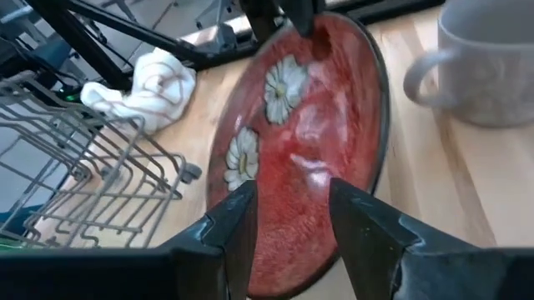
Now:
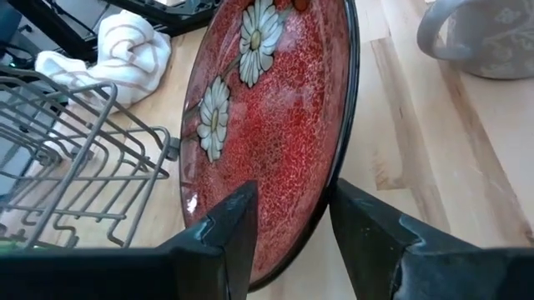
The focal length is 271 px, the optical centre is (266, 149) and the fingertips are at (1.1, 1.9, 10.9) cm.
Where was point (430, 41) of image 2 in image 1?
[414, 91]
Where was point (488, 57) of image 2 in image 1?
[472, 106]
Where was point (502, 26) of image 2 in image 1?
[478, 81]
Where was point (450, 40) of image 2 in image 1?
[436, 90]
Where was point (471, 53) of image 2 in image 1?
[457, 102]
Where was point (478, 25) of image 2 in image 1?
[458, 79]
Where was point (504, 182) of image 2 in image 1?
[484, 224]
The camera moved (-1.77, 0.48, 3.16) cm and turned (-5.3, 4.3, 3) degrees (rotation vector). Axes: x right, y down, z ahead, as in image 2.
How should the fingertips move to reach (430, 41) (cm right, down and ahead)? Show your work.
Same point in image 1: (414, 91)
Lens distortion: small
With the camera's turn undone = (414, 91) rotated by (5.3, -4.3, -3) degrees = (388, 60)
Parallax in x = 388 - 430 = -42 px
Pixels from centre = 388 - 266 = 122 px
Depth = (focal length * move right - pixels from centre * move ahead) / parallax = (271 * (-1.77) - 122 * 3.16) / (-42) = (-479.67 - 385.52) / (-42) = -865.19 / (-42) = 20.6 cm
Right of the camera: about 12.6 cm
Down from the camera: about -8.3 cm
From the fingertips = (right, down, depth) - fingertips = (12.6, -8.3, 20.6) - (1.1, 1.9, 10.9) = (11.5, -10.2, 9.7) cm
Between the fingers? no
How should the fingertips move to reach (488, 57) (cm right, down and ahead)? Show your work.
Same point in image 1: (472, 106)
Lens distortion: small
With the camera's turn undone = (472, 106) rotated by (5.3, -4.3, -3) degrees = (442, 73)
Parallax in x = 442 - 488 = -46 px
Pixels from centre = 442 - 266 = 176 px
Depth = (focal length * move right - pixels from centre * move ahead) / parallax = (271 * (-1.77) - 176 * 3.16) / (-46) = (-479.67 - 556.16) / (-46) = -1035.83 / (-46) = 22.5 cm
Right of the camera: about 18.7 cm
Down from the camera: about -7.8 cm
From the fingertips = (right, down, depth) - fingertips = (18.7, -7.8, 22.5) - (1.1, 1.9, 10.9) = (17.6, -9.7, 11.6) cm
Between the fingers? no
